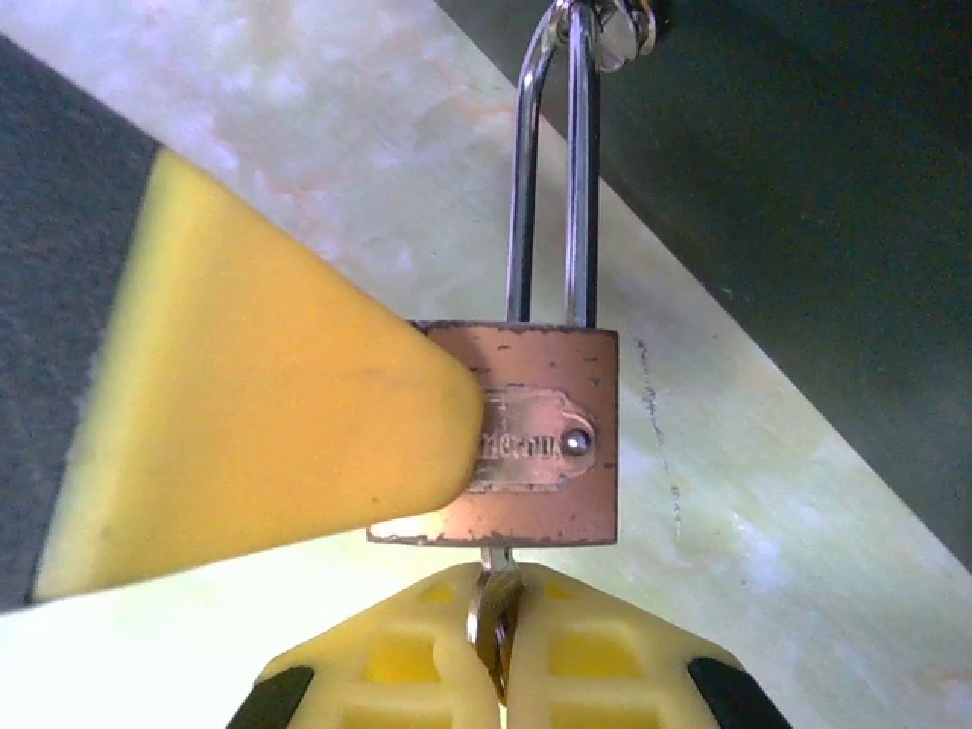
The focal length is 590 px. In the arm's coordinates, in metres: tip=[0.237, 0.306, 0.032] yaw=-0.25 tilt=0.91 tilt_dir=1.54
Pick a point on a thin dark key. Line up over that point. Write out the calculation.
Thin dark key: pixel (489, 609)
Spot straight below the gripper: (501, 597)
Error right in the image ~ 0.004 m
Error up in the image ~ -0.002 m
Image right, in the arm's axes = (cos(yaw), sin(yaw)) = (cos(-0.25), sin(-0.25)) = (0.969, -0.247)
Image up, in the arm's axes = (-sin(yaw), cos(yaw)) = (0.247, 0.969)
Move = error right * image right + error up * image up = 0.004 * (0.969, -0.247) + (-0.002) * (0.247, 0.969) = (0.003, -0.003) m
Goal = tip + move = (0.237, 0.306) + (0.003, -0.003) = (0.240, 0.303) m
Distance to move = sqrt(0.003**2 + (-0.003)**2) = 0.004 m
Lined up to begin with (within 0.02 m)? 0.004 < 0.02, so yes
